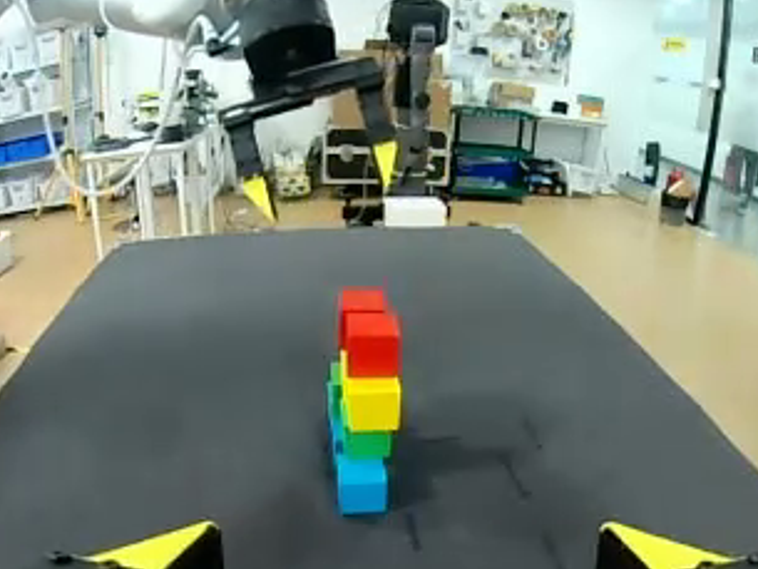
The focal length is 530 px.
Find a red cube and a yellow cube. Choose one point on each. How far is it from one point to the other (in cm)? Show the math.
Red cube: at (371, 329), depth ~ 30.7 cm
Yellow cube: at (371, 401), depth ~ 30.8 cm
Gap in the image plane ~ 4.2 cm
Depth gap = 30.8 - 30.7 = 0.1 cm
Straight-line distance = sqrt(gap in the image plane**2 + depth gap**2) = sqrt(4.2**2 + 0.1**2) = 4.2 cm
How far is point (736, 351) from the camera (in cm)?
214.8
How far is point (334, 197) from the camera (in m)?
3.925
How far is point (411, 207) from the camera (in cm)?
262.0
